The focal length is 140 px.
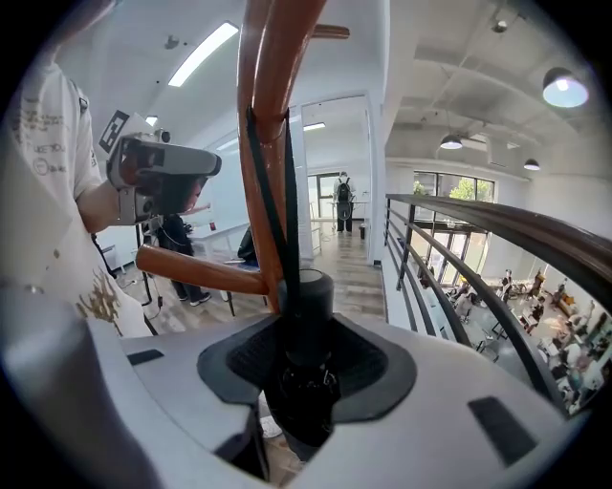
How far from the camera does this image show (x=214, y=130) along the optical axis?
221.7cm

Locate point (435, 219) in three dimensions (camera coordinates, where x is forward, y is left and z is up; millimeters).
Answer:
(4086, -4484, 843)

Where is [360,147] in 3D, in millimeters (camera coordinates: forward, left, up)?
(3608, -1501, 2771)

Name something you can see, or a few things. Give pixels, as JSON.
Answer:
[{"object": "coat stand", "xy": [259, 142]}, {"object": "umbrella", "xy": [271, 81]}]

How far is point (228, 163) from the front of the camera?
2.402 meters

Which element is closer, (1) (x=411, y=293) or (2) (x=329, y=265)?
(1) (x=411, y=293)

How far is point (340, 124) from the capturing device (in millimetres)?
3426

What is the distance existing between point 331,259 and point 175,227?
2.204m

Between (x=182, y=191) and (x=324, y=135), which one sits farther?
(x=324, y=135)

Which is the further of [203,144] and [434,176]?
[434,176]

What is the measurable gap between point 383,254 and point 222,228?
2.224 meters

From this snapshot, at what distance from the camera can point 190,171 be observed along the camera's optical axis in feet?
0.403

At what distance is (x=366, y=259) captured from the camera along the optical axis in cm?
225.4

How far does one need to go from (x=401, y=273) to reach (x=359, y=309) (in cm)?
53.9

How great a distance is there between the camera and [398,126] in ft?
10.606

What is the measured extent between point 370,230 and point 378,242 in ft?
0.647

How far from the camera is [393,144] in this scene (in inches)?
138.54

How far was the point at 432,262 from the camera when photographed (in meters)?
4.486
